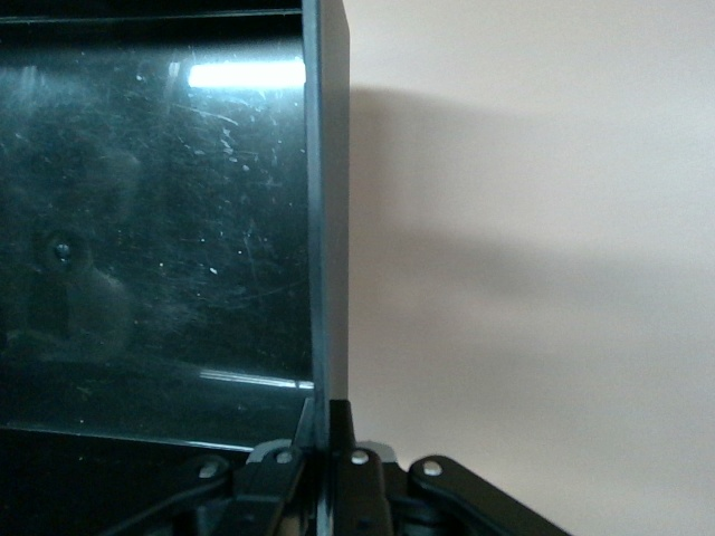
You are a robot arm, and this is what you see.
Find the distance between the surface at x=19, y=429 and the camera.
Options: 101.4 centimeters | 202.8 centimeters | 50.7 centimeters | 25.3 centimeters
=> 25.3 centimeters
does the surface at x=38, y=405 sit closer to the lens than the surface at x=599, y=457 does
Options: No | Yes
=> Yes
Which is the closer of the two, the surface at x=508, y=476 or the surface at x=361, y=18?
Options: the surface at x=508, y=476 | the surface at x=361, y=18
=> the surface at x=361, y=18
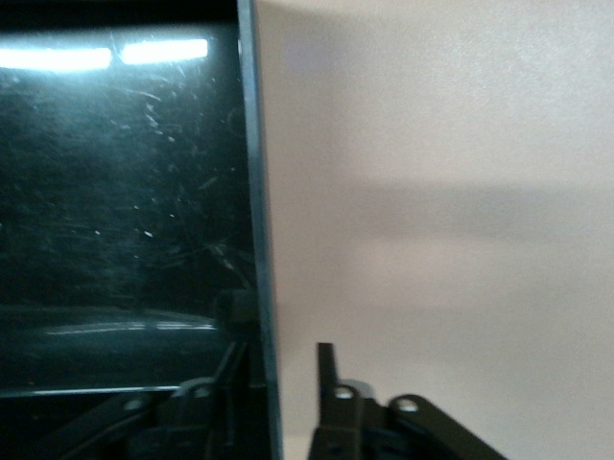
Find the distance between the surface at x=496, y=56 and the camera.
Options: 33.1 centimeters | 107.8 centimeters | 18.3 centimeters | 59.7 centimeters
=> 18.3 centimeters
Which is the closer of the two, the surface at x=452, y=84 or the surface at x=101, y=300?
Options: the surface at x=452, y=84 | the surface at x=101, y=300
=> the surface at x=452, y=84
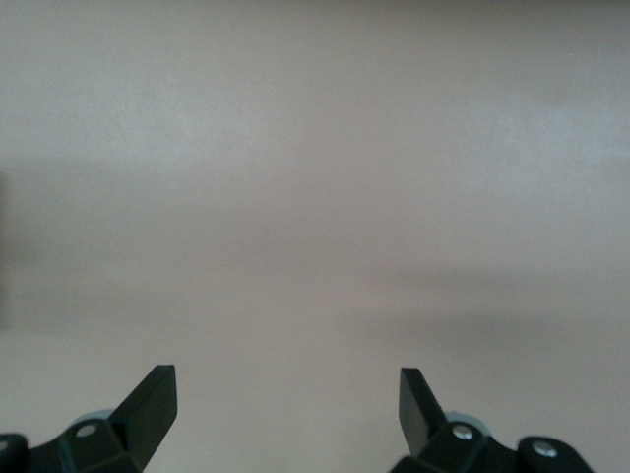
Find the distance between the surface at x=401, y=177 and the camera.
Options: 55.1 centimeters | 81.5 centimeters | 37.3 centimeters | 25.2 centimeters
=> 55.1 centimeters
